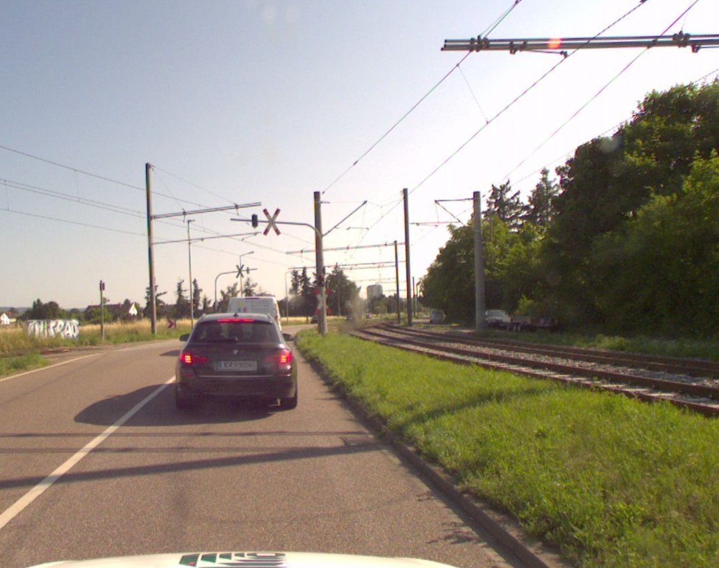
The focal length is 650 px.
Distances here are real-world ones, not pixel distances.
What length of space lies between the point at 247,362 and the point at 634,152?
32.1m

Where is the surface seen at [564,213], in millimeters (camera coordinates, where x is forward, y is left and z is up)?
(39093, -10633, 3748)

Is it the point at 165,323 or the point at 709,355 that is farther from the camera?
the point at 165,323

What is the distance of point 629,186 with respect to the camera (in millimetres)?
36613

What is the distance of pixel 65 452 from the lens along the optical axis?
20.9 feet

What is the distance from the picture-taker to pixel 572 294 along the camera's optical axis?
126ft

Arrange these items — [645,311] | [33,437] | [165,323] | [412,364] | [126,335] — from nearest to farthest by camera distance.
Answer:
[33,437]
[412,364]
[645,311]
[126,335]
[165,323]

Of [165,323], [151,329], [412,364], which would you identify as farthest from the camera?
[165,323]

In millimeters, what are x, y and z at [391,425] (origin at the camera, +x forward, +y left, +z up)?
(7901, -295, -1670)

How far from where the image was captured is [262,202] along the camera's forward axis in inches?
1178

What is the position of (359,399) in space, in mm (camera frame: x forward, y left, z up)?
(10028, 102, -1747)

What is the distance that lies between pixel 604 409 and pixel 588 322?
1288 inches

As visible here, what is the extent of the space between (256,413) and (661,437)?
5.36 meters

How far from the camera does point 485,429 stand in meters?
6.32

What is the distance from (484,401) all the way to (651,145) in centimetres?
3301

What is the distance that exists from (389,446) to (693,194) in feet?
85.7

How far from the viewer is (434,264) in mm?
69429

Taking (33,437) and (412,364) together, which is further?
(412,364)

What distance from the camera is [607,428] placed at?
20.1ft

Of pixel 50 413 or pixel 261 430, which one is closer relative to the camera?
pixel 261 430

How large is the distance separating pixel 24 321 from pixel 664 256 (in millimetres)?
28877

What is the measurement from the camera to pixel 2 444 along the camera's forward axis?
666 centimetres

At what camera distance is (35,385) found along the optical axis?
1203 centimetres
